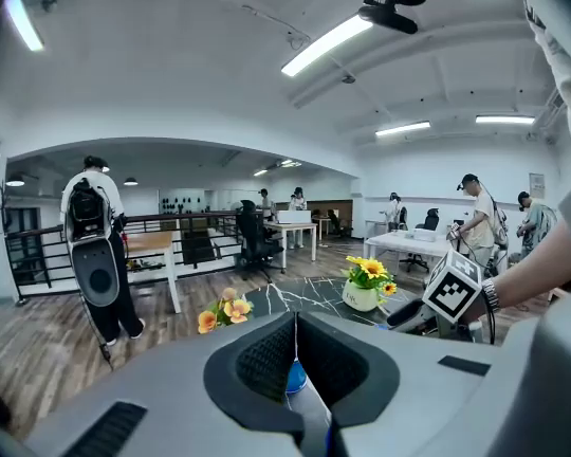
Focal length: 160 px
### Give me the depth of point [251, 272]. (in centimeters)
262.6 cm

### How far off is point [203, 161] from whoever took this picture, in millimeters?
4366 mm

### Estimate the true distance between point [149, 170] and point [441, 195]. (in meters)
7.763 m

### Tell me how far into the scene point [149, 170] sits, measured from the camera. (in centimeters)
347.6 cm

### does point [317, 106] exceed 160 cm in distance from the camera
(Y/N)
Y

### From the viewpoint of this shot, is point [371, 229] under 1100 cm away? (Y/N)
Y

